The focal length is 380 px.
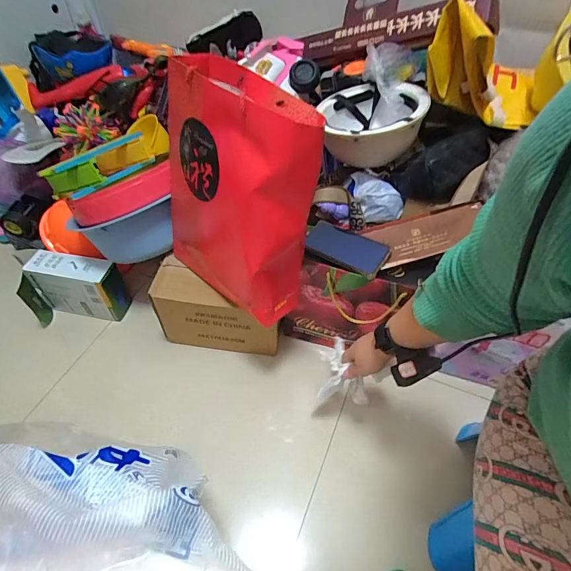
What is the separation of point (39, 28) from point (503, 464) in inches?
67.07

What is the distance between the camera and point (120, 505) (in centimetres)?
39.3

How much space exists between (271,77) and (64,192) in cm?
55.1

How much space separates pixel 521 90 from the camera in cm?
77.8

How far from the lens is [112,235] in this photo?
30.14 inches

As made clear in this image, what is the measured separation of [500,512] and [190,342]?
0.691 metres

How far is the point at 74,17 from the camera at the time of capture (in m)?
1.212

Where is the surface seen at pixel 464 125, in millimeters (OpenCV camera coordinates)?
(397, -354, 846)

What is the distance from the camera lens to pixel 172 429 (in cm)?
85.6

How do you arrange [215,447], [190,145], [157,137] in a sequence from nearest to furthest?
[190,145] < [215,447] < [157,137]

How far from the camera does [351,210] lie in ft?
2.664

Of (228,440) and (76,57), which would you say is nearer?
(228,440)

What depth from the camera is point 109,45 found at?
117.0 cm

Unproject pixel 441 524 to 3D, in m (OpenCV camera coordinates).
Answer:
(0.262, 0.402, 0.641)

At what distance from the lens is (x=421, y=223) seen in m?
0.753

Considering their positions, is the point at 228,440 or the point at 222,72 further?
the point at 228,440

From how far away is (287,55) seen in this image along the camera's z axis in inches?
34.34

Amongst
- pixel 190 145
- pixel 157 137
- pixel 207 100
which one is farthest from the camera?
pixel 157 137

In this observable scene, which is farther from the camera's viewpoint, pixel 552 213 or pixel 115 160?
pixel 115 160

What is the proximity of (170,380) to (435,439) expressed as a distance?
1.964 feet

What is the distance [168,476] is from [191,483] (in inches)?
1.11

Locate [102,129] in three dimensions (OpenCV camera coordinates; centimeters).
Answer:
(-48.1, -41.2, 100.4)

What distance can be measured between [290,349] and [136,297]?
16.65 inches
